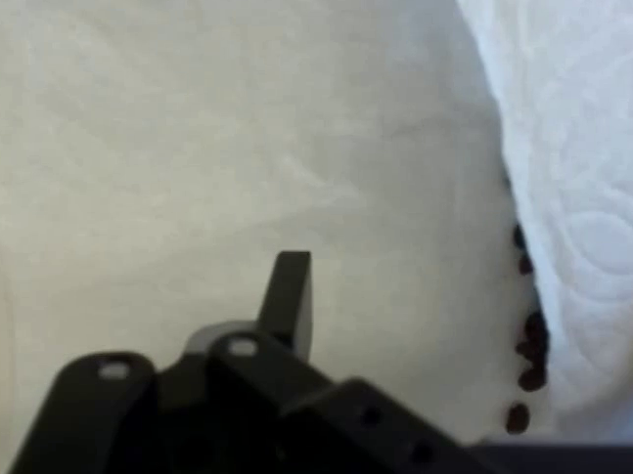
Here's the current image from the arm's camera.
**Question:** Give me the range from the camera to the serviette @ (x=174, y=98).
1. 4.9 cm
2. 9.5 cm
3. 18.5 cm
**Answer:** 3. 18.5 cm

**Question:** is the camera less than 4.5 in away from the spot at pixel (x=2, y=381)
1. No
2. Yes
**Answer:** 1. No

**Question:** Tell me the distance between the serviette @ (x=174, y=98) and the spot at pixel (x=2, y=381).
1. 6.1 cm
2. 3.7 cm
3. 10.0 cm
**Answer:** 3. 10.0 cm

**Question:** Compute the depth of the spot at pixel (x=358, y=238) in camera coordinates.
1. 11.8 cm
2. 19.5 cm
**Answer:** 2. 19.5 cm

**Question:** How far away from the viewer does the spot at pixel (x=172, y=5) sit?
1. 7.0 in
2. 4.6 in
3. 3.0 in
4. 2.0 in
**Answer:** 1. 7.0 in

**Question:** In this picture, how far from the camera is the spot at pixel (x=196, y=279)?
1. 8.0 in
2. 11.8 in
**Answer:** 1. 8.0 in

